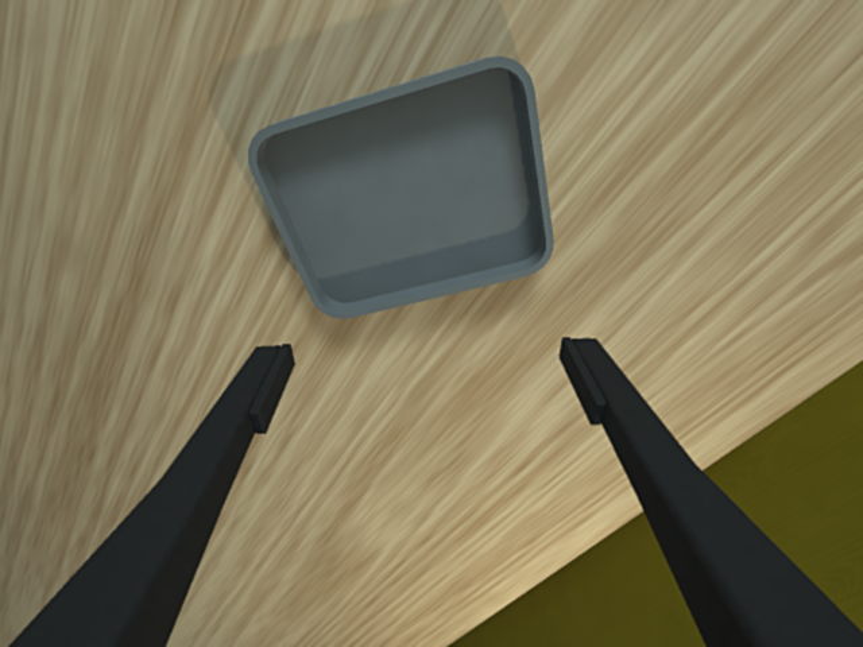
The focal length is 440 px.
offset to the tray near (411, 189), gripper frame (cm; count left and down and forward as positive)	[0.5, -1.5, 10.9]
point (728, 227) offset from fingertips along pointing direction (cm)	10.9
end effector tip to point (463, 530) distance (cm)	27.7
